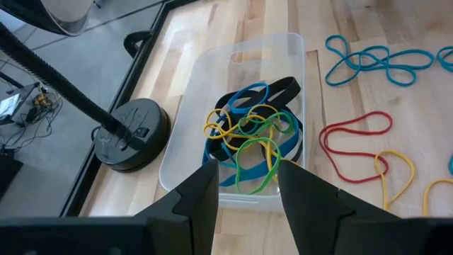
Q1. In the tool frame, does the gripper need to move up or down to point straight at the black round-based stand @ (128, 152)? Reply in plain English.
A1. In the end effector's frame, the vertical direction toward the black round-based stand @ (128, 152) is down.

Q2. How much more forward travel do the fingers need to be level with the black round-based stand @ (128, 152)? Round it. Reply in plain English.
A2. The approach-axis offset between the TCP and the black round-based stand @ (128, 152) is 0.21 m.

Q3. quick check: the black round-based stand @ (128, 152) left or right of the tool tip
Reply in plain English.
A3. Aligning the TCP with the black round-based stand @ (128, 152) requires a shift to the left.

